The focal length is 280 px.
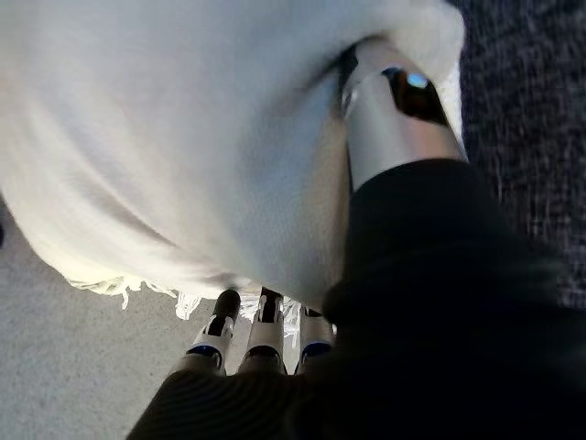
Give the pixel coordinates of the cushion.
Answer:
[166,137]

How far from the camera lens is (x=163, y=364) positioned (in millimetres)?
369

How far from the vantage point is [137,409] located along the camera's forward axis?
14.08 inches

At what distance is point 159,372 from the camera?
0.368 meters
